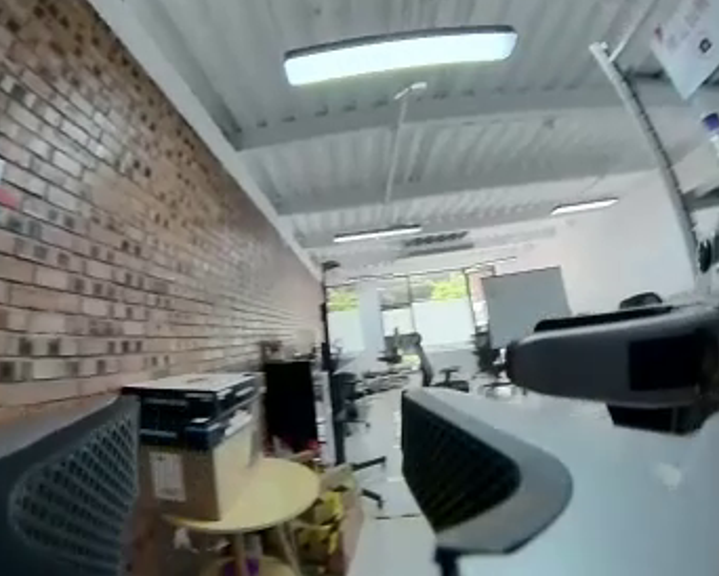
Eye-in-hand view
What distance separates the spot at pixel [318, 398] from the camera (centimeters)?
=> 228.5
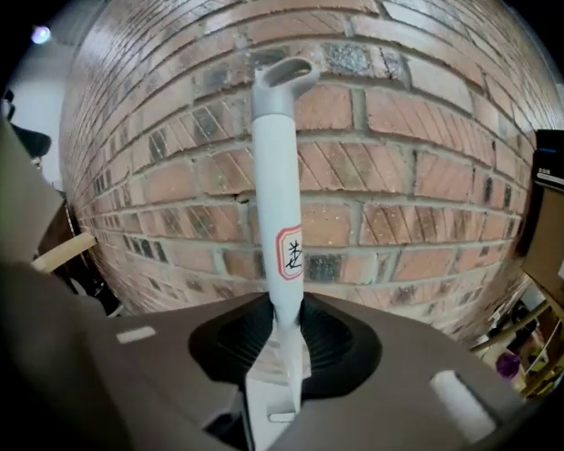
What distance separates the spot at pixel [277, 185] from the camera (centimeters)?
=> 6.8
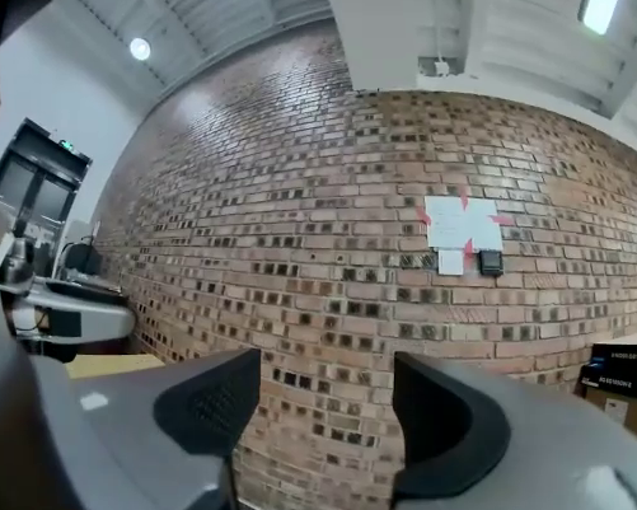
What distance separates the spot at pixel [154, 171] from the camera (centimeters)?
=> 165.6
